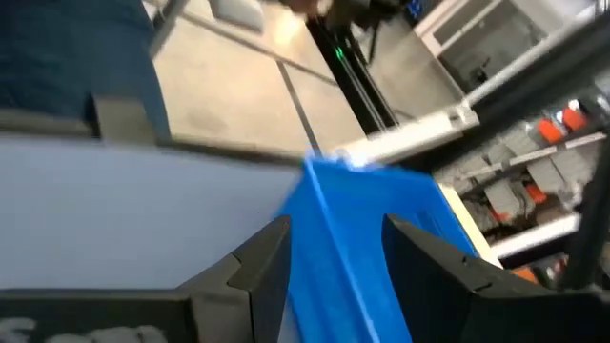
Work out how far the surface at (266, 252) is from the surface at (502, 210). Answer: ~242.6cm
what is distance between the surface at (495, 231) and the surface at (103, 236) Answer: About 257.1cm.
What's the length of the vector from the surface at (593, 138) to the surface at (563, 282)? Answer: The distance is about 194.5cm.
